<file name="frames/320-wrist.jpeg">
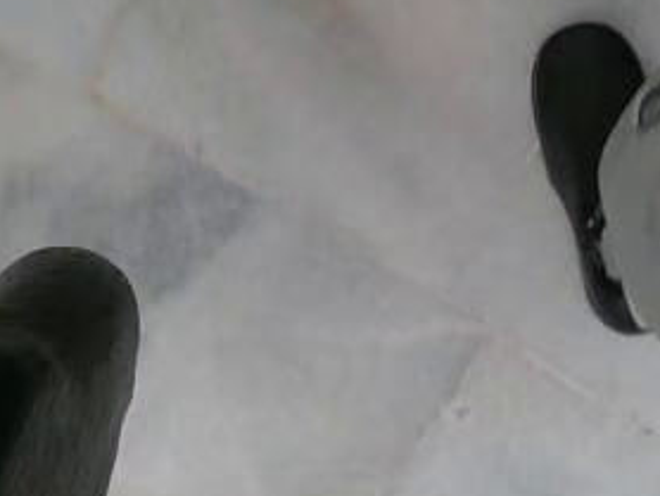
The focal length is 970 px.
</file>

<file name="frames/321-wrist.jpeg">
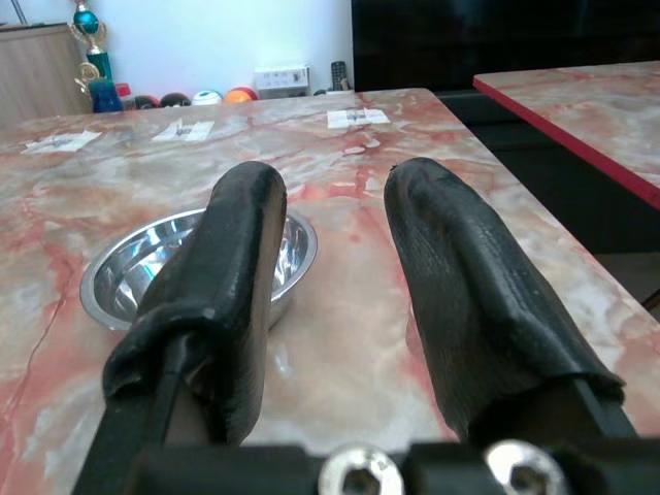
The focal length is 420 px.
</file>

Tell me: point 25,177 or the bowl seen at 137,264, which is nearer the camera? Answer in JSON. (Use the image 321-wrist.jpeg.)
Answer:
{"estimate": "bowl seen at 137,264"}
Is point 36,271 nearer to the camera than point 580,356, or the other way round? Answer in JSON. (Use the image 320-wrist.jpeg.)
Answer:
{"estimate": "point 36,271"}
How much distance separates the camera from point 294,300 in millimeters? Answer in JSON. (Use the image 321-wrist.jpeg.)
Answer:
{"estimate_mm": 298}
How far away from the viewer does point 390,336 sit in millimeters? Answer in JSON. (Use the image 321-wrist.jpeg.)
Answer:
{"estimate_mm": 261}
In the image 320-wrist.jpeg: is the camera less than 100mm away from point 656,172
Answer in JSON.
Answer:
{"estimate": false}
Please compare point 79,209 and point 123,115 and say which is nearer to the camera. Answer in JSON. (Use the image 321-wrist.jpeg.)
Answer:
{"estimate": "point 79,209"}
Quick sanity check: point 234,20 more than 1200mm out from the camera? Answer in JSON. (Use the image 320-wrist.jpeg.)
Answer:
{"estimate": false}
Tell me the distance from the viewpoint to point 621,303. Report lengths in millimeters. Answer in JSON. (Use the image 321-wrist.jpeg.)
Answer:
{"estimate_mm": 271}
